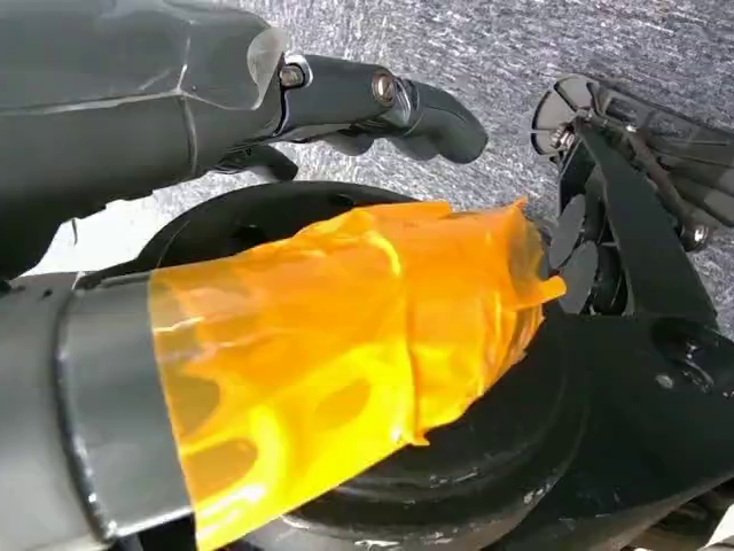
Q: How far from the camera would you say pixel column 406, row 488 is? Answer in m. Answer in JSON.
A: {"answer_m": 0.07}
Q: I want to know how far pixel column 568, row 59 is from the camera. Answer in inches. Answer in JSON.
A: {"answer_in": 17}
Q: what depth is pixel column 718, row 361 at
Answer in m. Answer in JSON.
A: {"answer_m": 0.19}
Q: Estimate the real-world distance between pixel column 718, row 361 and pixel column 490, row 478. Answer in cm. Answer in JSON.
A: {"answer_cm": 15}
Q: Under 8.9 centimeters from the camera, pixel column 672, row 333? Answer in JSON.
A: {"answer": false}
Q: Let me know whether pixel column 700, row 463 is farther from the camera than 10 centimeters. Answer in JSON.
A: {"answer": true}
